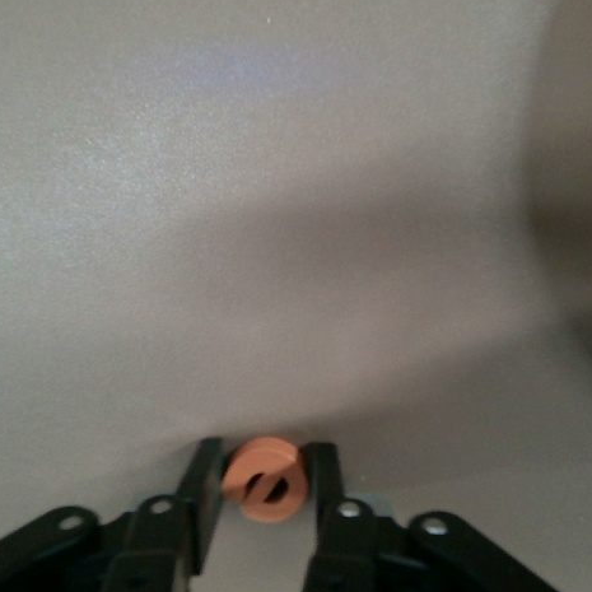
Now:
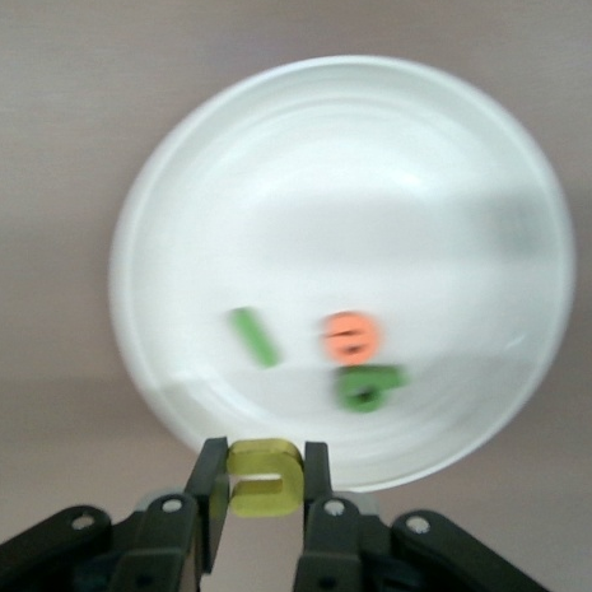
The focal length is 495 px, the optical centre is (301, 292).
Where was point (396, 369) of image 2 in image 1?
out of view
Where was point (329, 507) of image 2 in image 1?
on the gripper
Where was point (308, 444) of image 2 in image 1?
on the gripper
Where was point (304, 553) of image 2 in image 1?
on the gripper
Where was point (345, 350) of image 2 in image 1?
out of view
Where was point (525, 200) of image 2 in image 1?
out of view
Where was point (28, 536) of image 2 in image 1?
on the gripper
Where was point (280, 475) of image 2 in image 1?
moved
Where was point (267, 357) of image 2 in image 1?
out of view
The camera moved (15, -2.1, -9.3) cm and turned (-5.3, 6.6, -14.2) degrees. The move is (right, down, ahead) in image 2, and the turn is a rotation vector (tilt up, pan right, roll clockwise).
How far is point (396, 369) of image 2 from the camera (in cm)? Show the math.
Same point in image 1: out of view, so can't triangulate
Depth ≈ 24.6 cm
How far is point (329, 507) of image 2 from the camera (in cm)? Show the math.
Same point in image 1: it moves with the camera, so can't triangulate
Depth ≈ 11.6 cm
